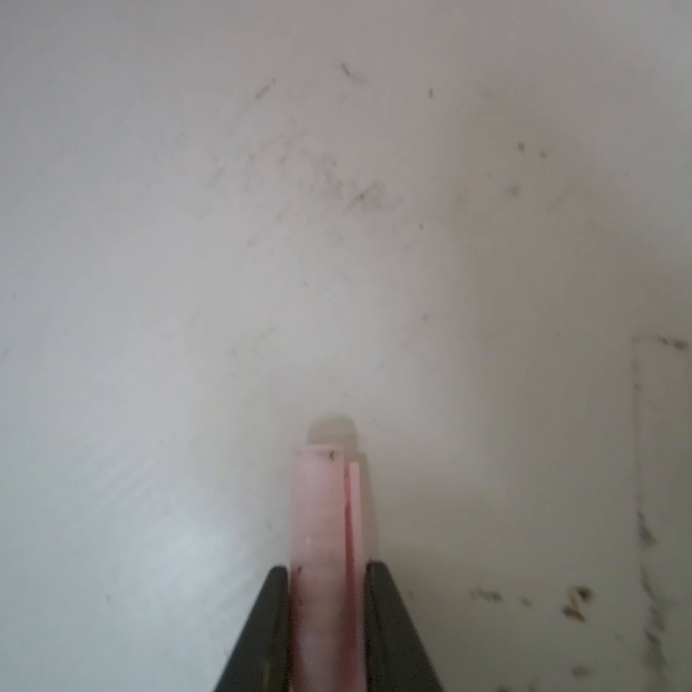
- the pale pink cap at (318, 507) along-axis offset from the gripper tips (mm): 10
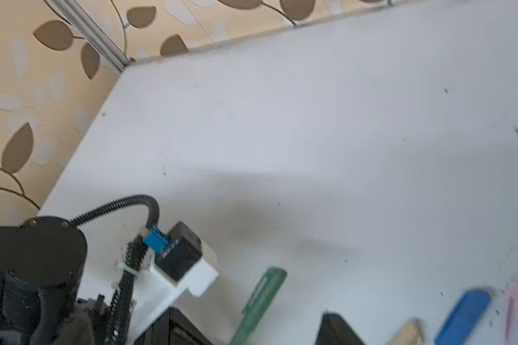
- the green pen at (256, 314) along-axis offset from the gripper tips (mm): 147
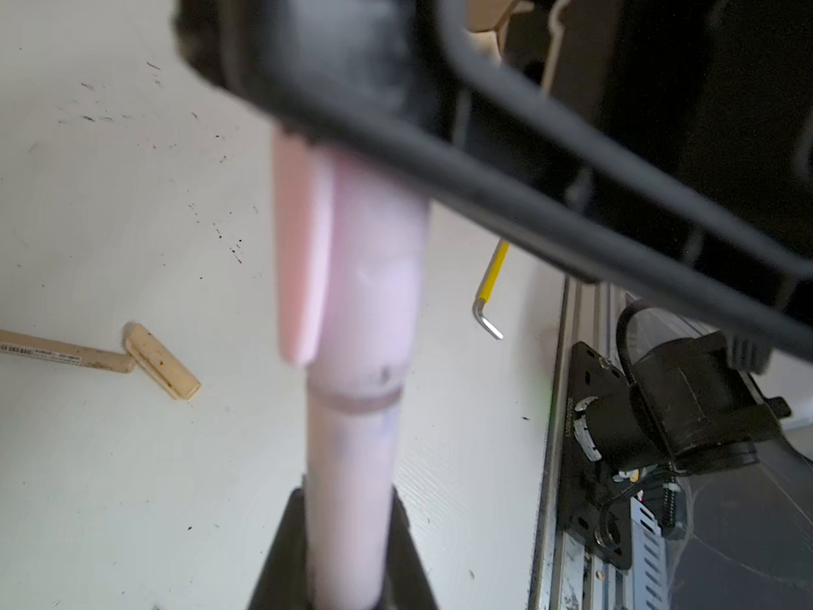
- the tan pen at (25, 345) along-axis offset from the gripper tips (mm): 149
